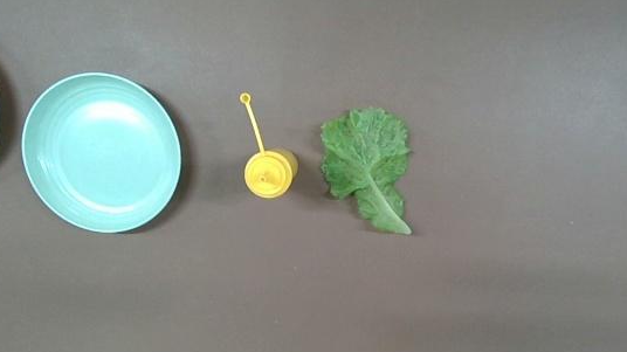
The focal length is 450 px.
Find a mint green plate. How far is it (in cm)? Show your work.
Pixel: (101, 146)
Edges: (22, 152), (179, 152)
Size in the image = 179 − 22 = 157 px
Physical size ≈ 19.6 cm
Depth = focal length × physical size / size in the image = 450 × 19.6 / 157 = 56.2 cm
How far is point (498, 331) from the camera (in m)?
0.64
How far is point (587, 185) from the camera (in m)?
0.60
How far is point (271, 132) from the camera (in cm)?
58.7
